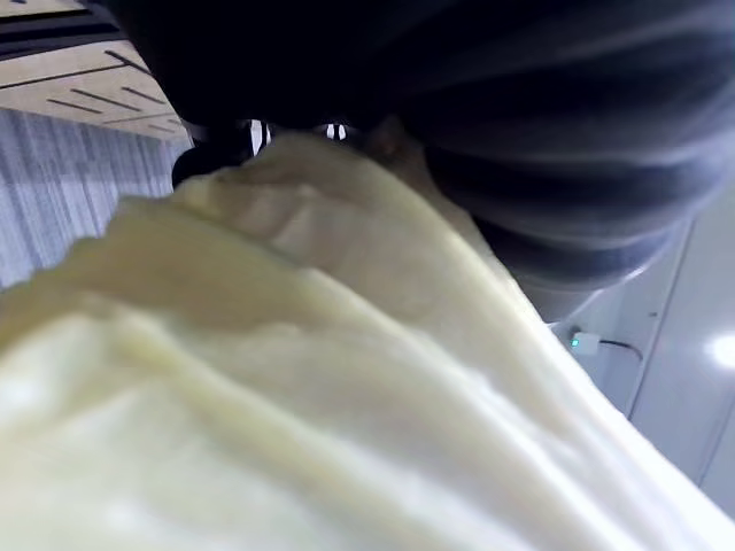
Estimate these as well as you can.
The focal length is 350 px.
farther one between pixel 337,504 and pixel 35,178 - Pixel 35,178
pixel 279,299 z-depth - 0.06 metres
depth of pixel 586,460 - 0.06 metres
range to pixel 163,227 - 0.07 metres
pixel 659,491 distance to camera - 0.07 metres
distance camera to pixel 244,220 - 0.07 metres
